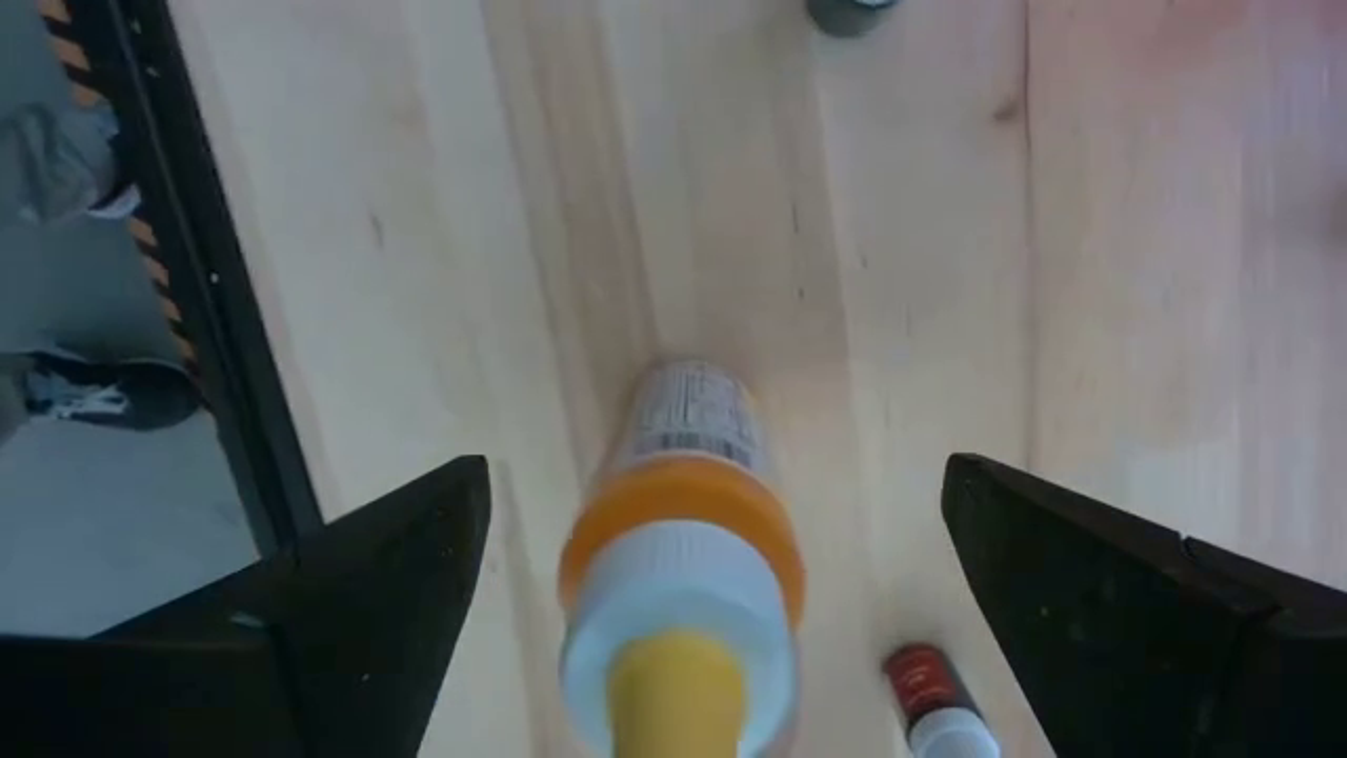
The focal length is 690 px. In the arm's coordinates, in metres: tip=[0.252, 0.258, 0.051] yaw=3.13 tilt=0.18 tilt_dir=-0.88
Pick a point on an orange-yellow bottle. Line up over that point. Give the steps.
Orange-yellow bottle: at (678, 569)
Going straight down, the gripper lands at: (737, 494)
Gap right in the picture ≈ -0.006 m
Gap up in the picture ≈ 0.004 m
Picture right, in the arm's axes = (cos(yaw), sin(yaw)) = (cos(3.13), sin(3.13)) = (-1.000, 0.012)
Picture up, in the arm's axes = (-sin(yaw), cos(yaw)) = (-0.012, -1.000)
Move = gap right · picture right + gap up · picture up = -0.006 · (-1.000, 0.012) + 0.004 · (-0.012, -1.000) = (0.006, -0.004) m
Target = tip + move = (0.252, 0.258) + (0.006, -0.004) = (0.258, 0.254) m
Distance to move = √(0.006² + (-0.004)²) = 0.007 m
Lined up to begin with (within 0.02 m)? 0.007 < 0.02, so yes
